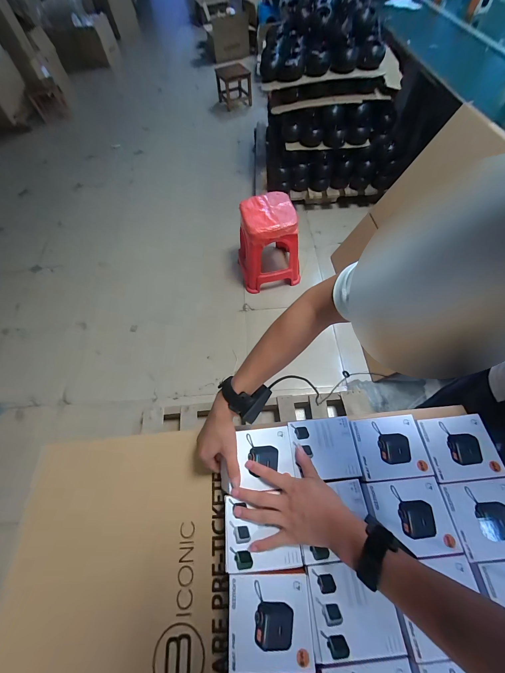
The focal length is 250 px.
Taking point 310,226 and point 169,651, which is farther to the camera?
point 310,226

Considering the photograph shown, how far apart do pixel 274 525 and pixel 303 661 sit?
144mm

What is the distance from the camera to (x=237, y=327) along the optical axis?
1.404 m

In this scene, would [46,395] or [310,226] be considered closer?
[46,395]

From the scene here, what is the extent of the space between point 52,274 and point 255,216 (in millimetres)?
1403

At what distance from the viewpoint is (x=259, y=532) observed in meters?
0.387

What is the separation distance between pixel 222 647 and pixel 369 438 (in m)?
0.385

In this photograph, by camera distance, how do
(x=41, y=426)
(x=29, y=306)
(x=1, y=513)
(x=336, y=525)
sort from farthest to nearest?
(x=29, y=306) → (x=41, y=426) → (x=1, y=513) → (x=336, y=525)

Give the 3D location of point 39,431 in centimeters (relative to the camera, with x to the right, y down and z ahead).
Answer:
(-100.6, 44.9, 117.5)

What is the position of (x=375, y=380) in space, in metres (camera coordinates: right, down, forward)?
(0.597, 0.212, 1.210)

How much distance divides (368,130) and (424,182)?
61.9 centimetres

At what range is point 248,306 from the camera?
144.5 centimetres

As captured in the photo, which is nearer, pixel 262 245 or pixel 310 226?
pixel 262 245

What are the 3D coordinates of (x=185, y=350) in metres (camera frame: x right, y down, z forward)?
(-0.358, 0.074, 1.338)

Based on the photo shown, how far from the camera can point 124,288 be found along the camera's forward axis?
5.280ft

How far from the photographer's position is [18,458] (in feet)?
3.645

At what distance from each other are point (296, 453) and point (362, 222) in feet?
4.414

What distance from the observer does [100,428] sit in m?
1.193

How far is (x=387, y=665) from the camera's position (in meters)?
0.316

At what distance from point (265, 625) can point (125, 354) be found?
4.211ft

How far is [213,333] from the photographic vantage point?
4.507 ft

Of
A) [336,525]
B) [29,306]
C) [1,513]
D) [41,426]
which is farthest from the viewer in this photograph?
[29,306]

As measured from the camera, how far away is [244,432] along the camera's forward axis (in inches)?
17.48
